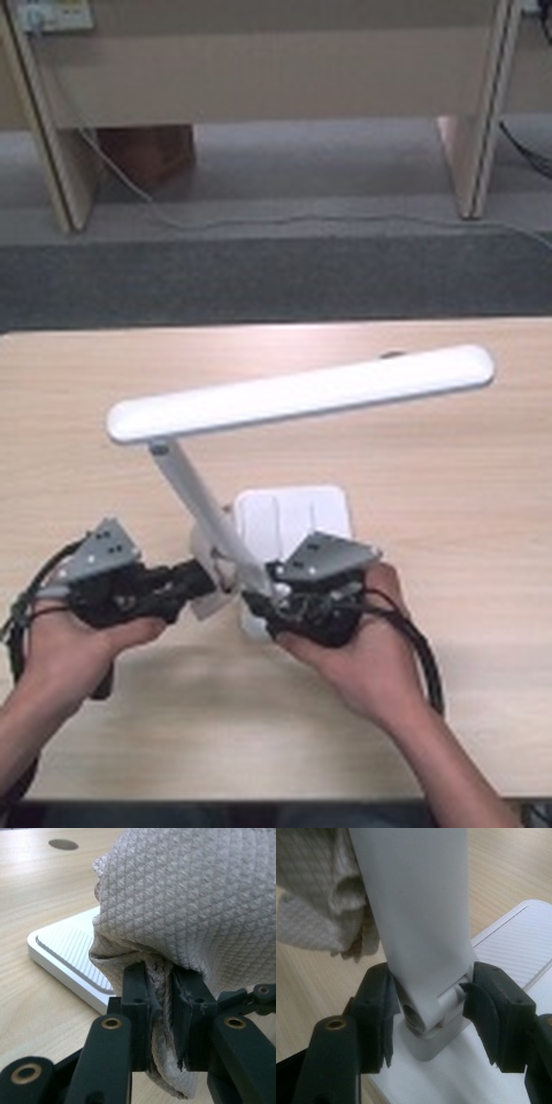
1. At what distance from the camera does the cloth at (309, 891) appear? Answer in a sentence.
The camera is 2.8 inches from the cloth at (309, 891).
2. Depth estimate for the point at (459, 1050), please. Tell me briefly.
About 4.6 inches from the camera.
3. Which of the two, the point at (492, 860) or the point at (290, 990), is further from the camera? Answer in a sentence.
That's the point at (492, 860).
